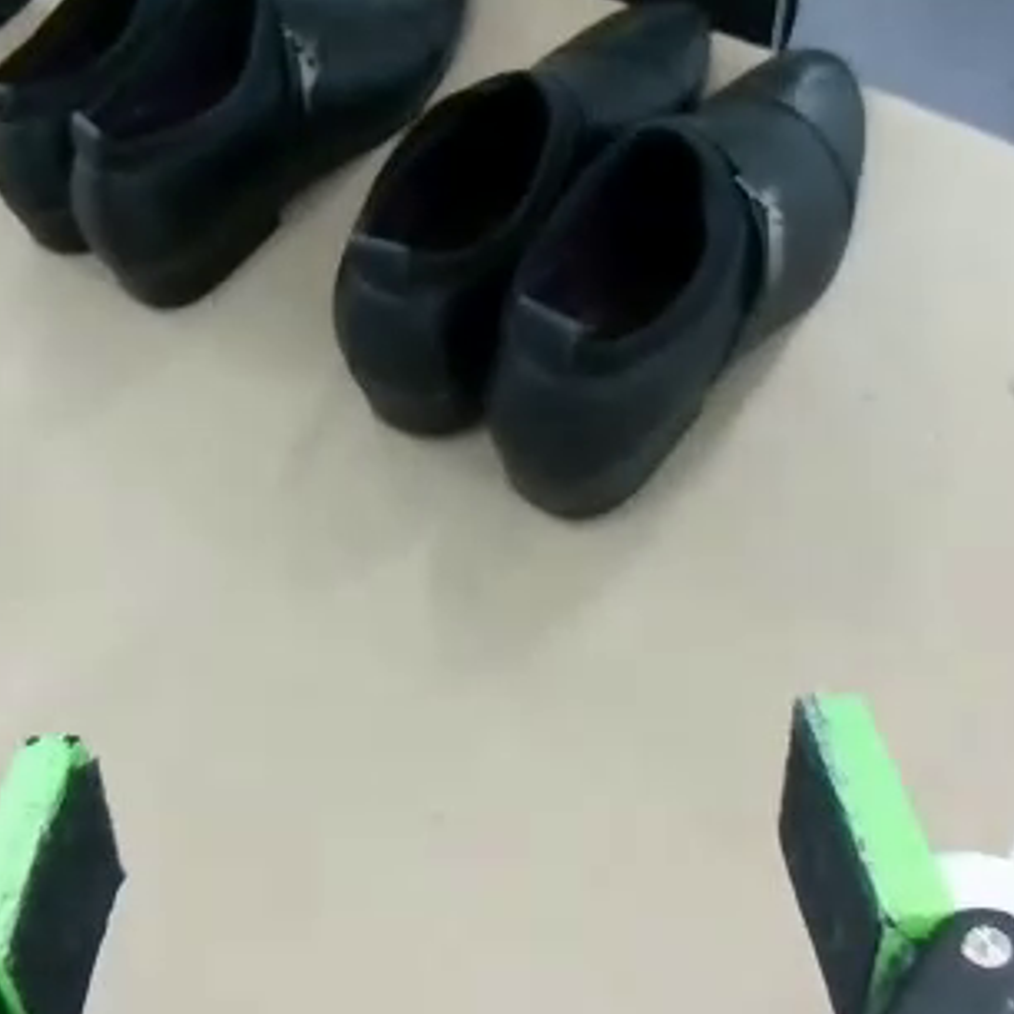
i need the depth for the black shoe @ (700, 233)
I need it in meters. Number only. 0.447
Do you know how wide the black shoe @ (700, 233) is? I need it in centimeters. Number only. 9.5
